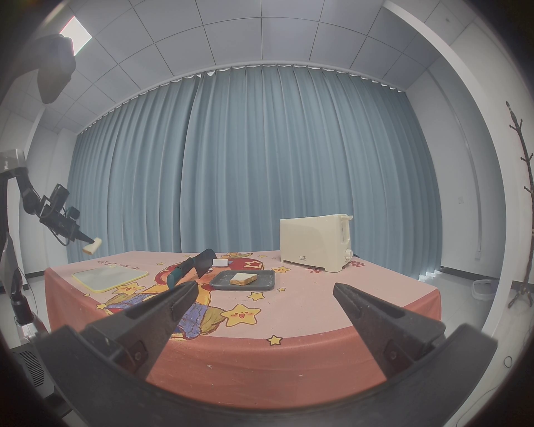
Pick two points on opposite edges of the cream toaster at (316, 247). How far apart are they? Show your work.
True span ~ 14.9 cm
Edge pixels: (316, 216), (316, 266)
Span in pixels = 266 - 216 = 50 px
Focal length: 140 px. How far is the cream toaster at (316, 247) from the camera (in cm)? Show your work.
Distance = focal length * true span / span in pixels = 140 * 14.9 / 50 = 41.7 cm
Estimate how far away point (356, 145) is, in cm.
127.8
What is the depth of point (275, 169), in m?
1.260
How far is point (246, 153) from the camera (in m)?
1.254
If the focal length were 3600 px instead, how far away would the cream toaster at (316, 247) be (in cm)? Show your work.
Distance = focal length * true span / span in pixels = 3600 * 14.9 / 50 = 1072.8 cm
